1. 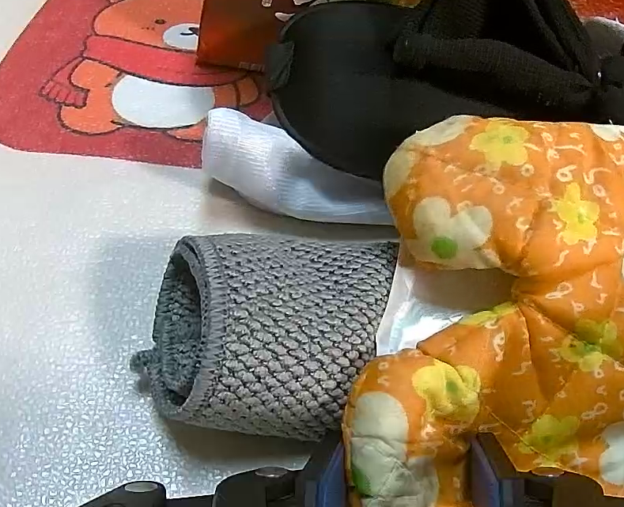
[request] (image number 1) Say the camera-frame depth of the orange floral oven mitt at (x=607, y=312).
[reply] 5.6 inches
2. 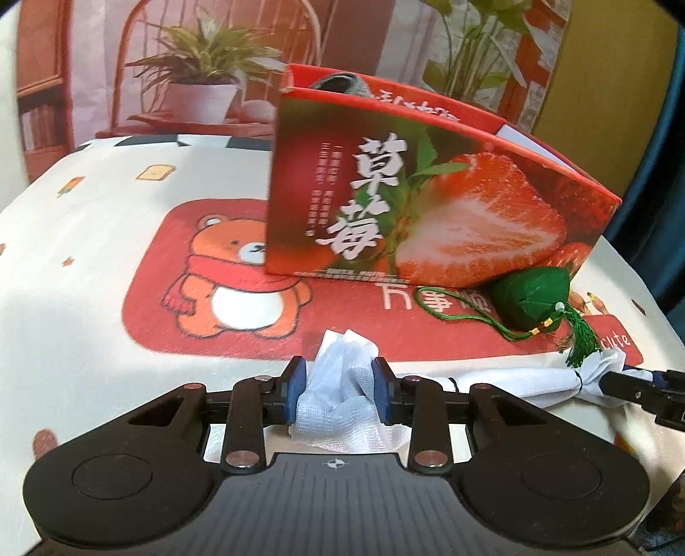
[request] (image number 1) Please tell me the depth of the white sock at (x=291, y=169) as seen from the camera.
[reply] 8.2 inches
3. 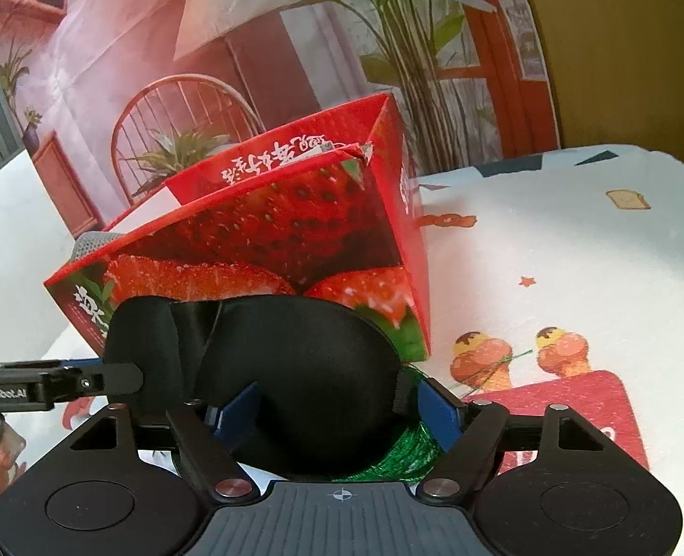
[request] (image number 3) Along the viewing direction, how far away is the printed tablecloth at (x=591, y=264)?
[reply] 8.4 inches
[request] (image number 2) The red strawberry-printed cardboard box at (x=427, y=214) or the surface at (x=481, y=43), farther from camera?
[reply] the surface at (x=481, y=43)
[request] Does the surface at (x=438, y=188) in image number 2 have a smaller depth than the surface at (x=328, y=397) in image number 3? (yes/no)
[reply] no
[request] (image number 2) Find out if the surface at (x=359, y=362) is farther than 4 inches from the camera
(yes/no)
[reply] yes
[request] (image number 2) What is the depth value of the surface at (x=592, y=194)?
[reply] 7.8 inches
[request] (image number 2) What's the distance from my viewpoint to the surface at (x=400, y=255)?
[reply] 8.9 inches
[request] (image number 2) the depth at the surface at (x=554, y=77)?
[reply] 19.3 inches
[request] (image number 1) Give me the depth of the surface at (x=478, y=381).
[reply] 5.4 inches
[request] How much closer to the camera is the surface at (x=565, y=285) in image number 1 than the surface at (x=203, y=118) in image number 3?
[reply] 18.3 inches
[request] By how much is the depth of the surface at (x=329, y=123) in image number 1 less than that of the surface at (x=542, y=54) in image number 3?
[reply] 8.5 inches
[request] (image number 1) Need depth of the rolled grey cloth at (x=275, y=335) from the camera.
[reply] 5.7 inches
